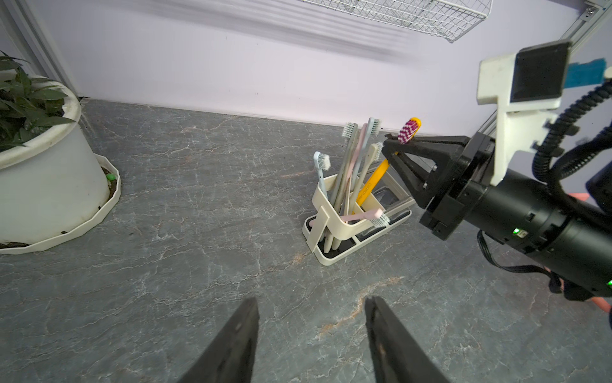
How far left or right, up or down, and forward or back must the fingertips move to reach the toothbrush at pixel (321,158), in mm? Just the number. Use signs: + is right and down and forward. [15, -7, 168]
